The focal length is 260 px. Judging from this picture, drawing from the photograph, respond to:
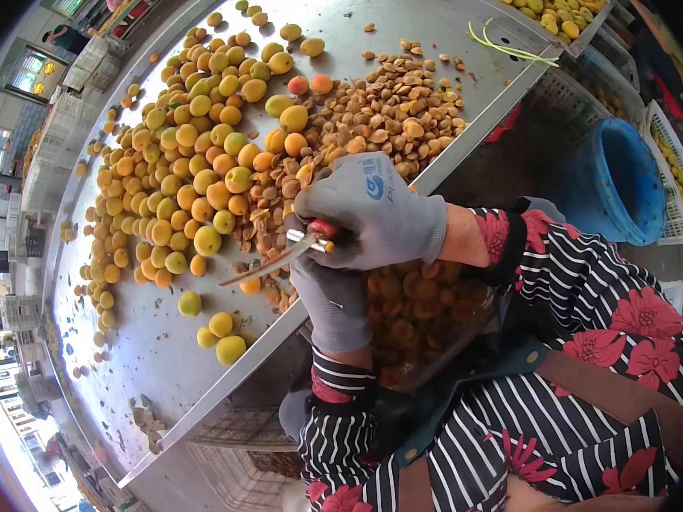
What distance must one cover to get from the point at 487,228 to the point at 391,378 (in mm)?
422

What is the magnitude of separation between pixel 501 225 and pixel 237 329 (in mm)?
411

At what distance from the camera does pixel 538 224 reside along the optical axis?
0.670 feet

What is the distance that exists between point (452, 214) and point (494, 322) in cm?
33.5

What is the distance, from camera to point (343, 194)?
0.184 meters

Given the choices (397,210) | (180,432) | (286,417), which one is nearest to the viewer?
(397,210)

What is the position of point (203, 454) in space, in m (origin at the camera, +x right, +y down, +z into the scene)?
(-0.498, 0.711, 0.644)

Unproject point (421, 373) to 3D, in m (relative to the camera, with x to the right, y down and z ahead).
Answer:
(0.166, 0.243, 0.488)

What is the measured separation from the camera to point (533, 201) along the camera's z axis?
0.874ft

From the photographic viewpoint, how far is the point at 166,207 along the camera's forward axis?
42.0cm

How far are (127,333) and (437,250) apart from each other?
73.8 centimetres

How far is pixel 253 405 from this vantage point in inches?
33.29

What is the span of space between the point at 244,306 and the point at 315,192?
0.295 metres

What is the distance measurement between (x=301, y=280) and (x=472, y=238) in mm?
159

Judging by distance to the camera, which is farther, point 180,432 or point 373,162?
point 180,432

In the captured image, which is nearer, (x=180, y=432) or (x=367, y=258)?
(x=367, y=258)

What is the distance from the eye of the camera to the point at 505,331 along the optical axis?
1.133ft

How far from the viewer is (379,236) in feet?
0.652

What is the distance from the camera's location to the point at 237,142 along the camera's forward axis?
0.389 meters

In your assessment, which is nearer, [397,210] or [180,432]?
[397,210]

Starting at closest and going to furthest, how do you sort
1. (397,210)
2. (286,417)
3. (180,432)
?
(397,210)
(286,417)
(180,432)

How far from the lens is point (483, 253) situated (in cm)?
22.1

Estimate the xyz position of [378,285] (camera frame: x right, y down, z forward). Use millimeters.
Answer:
(74, 58, 518)
